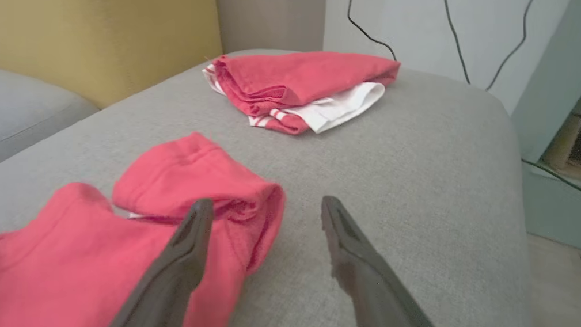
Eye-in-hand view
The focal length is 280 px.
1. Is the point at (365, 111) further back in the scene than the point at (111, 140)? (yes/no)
yes
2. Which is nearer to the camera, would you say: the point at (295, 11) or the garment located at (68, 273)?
the garment located at (68, 273)
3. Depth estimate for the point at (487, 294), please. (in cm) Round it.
approximately 19 cm
